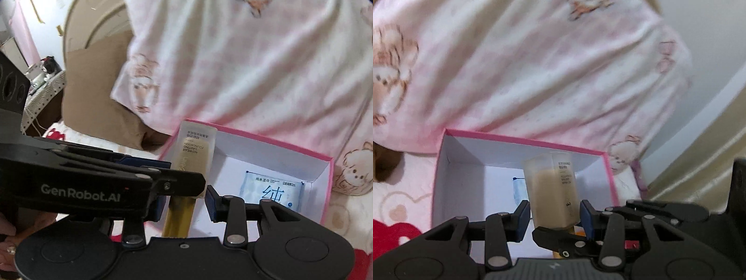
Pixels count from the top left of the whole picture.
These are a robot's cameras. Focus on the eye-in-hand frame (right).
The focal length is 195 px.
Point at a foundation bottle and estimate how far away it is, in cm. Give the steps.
Location: (552, 192)
Opposite edges: (545, 154), (559, 228)
Apparent size = √((559 − 545)² + (228 − 154)²) = 75 px
Actual size ≈ 6.0 cm
Distance from the camera = focal length × actual size ÷ apparent size = 195 × 6.0 ÷ 75 = 15.6 cm
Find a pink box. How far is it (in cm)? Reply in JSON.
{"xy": [611, 176], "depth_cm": 34.0}
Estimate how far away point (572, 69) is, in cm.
26.0
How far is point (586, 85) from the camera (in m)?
0.290
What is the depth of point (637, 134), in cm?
39.5
